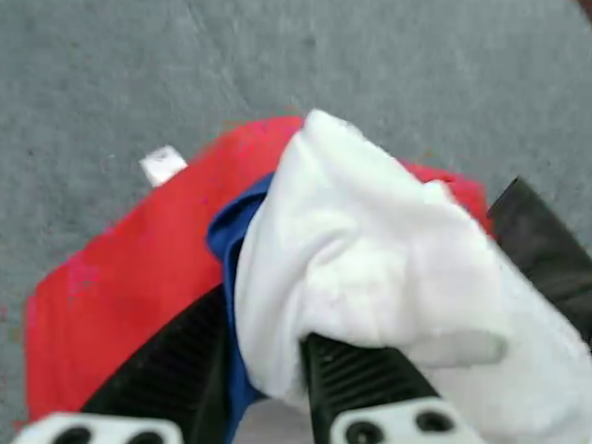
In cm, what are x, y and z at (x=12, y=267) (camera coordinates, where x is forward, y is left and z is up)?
(25.6, 16.5, -2.6)

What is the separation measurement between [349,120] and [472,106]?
0.100 meters

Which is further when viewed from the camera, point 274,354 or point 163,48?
point 163,48

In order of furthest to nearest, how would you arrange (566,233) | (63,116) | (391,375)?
(566,233) > (63,116) > (391,375)

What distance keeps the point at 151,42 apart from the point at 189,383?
26.8cm

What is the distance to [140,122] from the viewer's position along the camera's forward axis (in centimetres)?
28.4

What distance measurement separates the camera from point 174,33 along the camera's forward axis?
299 millimetres

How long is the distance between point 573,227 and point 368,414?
0.330 meters

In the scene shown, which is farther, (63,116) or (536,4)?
(536,4)

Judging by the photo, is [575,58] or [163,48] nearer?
[163,48]

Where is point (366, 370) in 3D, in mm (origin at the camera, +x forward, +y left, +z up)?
(94, -15, -31)

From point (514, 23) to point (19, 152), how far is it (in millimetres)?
376

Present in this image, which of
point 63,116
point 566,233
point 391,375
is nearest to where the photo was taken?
point 391,375

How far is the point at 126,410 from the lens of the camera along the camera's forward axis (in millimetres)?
80

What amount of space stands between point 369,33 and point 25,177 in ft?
0.839

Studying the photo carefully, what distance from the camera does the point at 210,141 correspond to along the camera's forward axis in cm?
29.1

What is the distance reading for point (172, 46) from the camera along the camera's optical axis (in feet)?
0.975

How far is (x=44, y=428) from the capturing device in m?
0.071

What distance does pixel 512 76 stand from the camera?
34.9cm

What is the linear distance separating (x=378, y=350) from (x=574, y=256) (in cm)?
27.3

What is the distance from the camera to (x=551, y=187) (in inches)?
13.40

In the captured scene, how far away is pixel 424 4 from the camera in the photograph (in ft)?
1.130

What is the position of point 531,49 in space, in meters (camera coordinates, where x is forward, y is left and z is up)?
(0.356, -0.190, 0.139)
